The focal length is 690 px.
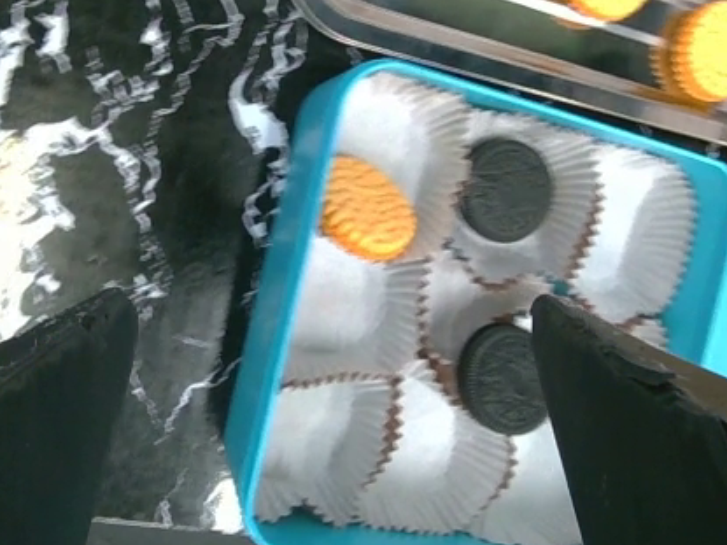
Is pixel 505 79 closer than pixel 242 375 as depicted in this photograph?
No

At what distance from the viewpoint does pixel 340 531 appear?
0.28 m

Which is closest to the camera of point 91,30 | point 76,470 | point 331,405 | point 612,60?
point 76,470

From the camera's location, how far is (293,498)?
0.28 meters

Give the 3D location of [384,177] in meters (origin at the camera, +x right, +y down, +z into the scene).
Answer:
(0.009, -0.040, 0.284)

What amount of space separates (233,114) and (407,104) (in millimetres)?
72

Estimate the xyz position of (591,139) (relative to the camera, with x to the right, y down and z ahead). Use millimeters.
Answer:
(99, -58, 296)

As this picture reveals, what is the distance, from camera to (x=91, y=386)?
122mm

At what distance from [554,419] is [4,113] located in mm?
227

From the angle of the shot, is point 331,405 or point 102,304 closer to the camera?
point 102,304

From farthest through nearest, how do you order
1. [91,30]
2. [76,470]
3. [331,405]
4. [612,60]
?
[612,60], [331,405], [91,30], [76,470]

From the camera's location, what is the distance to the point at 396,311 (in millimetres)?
287

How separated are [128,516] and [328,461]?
0.09 metres

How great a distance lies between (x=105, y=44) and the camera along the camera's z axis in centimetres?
26.0

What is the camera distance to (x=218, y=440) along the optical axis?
297mm

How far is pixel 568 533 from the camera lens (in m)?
0.32

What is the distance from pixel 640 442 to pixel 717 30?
296 mm

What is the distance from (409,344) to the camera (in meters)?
0.28

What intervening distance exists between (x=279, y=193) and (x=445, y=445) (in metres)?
0.13

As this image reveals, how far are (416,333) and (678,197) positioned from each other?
0.462ft

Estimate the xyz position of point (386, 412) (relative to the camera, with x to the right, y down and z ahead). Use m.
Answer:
(0.009, 0.057, 0.285)

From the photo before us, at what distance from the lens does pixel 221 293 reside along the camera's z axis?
0.945ft

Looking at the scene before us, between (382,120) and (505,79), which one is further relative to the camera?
(505,79)
